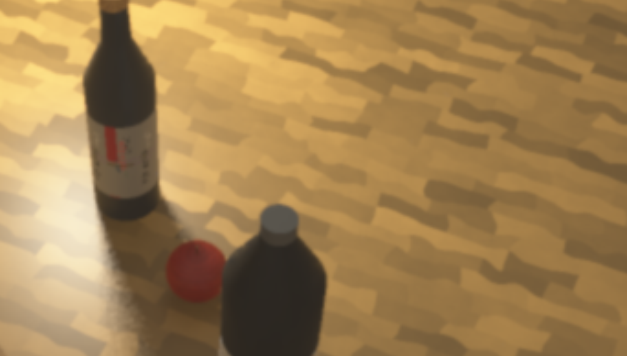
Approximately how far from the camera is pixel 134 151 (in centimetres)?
122.3

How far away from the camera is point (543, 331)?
124.7cm

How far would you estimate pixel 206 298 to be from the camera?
1209 mm

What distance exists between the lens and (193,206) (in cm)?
132.5

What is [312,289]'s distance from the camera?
0.95 metres

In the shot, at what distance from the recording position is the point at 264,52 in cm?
150.5

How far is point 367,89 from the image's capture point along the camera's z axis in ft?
4.83

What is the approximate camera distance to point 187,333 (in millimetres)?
1208
